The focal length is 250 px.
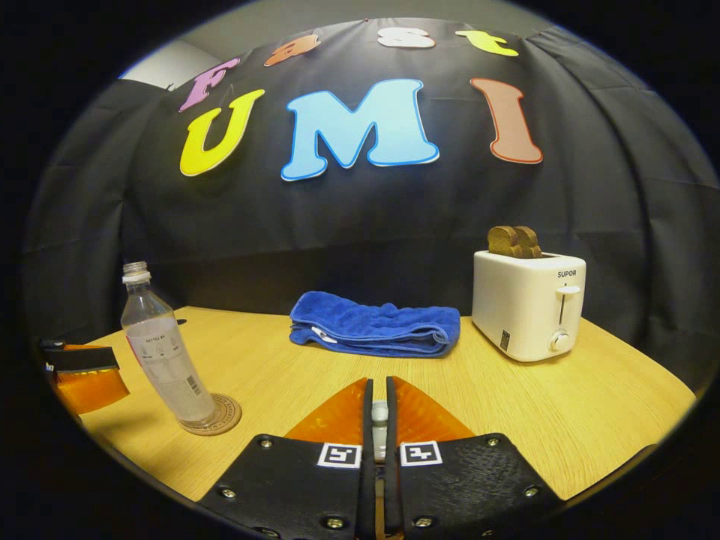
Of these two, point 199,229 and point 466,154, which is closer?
point 466,154

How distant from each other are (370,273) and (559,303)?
37.6 centimetres

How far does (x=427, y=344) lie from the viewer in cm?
34.6

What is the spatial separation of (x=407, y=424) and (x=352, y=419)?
0.083 ft

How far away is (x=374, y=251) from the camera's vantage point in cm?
50.4

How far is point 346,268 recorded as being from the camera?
52.0cm

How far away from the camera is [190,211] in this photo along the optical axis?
55.3cm

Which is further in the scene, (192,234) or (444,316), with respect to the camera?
(192,234)

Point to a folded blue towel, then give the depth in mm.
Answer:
[376, 324], 434 mm

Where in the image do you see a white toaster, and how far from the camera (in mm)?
(528,304), 248 mm

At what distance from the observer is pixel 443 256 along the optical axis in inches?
19.09

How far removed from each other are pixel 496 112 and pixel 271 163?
590mm

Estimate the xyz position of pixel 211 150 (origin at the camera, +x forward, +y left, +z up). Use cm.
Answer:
(50.0, 43.2, 39.0)

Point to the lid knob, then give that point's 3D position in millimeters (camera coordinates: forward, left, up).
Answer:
(379, 416), at (92, -8, -78)

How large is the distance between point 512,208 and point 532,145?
0.737ft

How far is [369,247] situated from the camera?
504 mm

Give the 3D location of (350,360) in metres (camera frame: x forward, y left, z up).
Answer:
(0.344, 0.016, -0.159)

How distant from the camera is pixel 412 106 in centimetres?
42.9

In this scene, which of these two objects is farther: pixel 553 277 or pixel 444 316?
pixel 444 316

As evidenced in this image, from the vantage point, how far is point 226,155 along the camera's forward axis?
49.6cm
